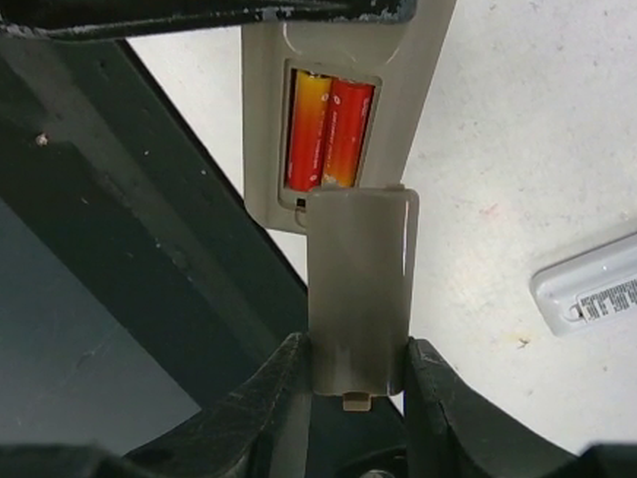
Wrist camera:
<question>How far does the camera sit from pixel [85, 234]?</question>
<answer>I'd say 386 millimeters.</answer>
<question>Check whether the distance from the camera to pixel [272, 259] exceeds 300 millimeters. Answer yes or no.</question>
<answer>Yes.</answer>
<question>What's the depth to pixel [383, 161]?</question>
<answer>It's 160 millimeters away.</answer>
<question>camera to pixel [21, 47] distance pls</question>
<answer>Approximately 330 millimeters.</answer>
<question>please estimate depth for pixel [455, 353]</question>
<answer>That's 387 millimeters.</answer>
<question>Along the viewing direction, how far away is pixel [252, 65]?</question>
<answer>The camera is 147 millimeters from pixel [252, 65].</answer>
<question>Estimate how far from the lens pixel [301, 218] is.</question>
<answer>It's about 182 millimeters away.</answer>
